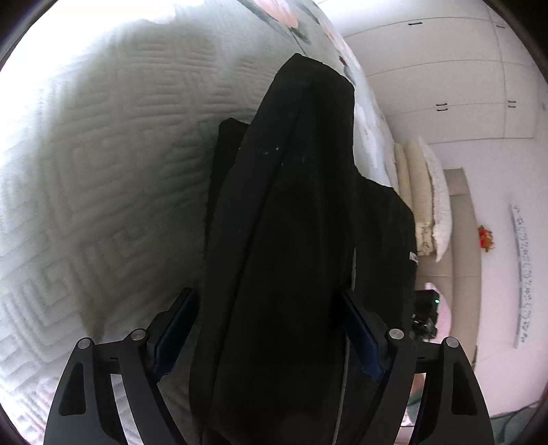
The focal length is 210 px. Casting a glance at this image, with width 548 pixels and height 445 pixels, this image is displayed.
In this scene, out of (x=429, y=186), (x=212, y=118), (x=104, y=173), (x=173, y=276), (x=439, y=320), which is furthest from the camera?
(x=429, y=186)

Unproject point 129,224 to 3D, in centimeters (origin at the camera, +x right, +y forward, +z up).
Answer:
(-6.4, 8.1, 0.4)

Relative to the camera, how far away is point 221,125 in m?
0.12

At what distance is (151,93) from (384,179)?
26.82 inches

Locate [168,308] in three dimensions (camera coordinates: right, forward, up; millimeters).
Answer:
(-51, 93, -37)

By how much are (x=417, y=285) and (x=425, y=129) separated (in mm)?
1442

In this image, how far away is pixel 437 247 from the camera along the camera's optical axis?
2.912 ft

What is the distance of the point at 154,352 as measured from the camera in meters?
0.06

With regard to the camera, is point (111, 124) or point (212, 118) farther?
point (212, 118)

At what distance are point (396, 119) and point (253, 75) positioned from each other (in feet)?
6.44

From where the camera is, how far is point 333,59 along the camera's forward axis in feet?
1.25

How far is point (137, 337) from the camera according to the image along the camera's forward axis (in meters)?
0.07

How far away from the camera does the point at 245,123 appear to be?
0.440 ft

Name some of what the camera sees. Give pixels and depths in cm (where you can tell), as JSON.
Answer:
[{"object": "black garment", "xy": [291, 239]}, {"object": "bed", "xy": [102, 178], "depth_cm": 7.0}]

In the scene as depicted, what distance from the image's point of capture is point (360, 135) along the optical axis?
419 mm

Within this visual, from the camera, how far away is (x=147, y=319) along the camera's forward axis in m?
0.08

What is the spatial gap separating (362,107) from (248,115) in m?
0.54

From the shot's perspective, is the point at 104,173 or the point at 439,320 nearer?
the point at 104,173
